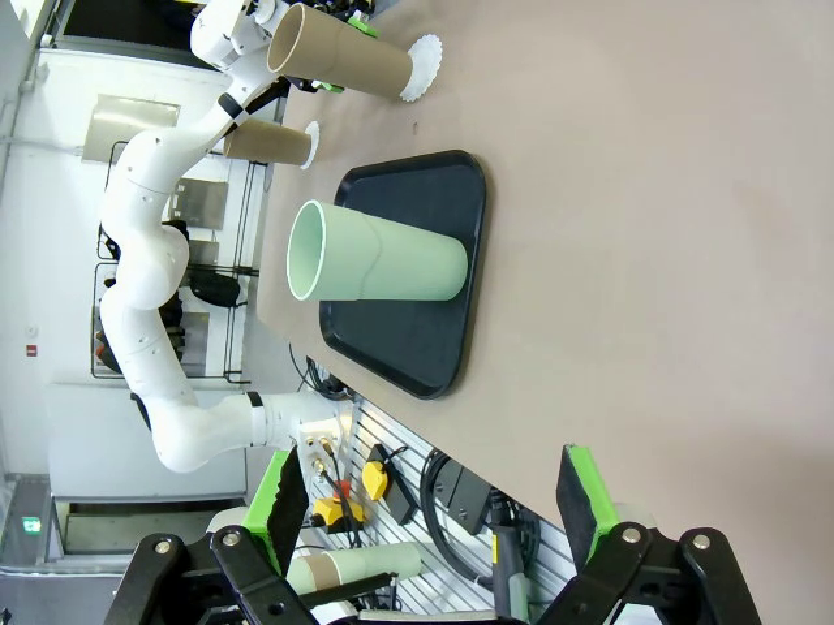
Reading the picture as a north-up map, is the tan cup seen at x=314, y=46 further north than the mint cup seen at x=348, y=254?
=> yes
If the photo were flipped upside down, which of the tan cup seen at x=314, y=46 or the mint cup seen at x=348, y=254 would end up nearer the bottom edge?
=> the tan cup
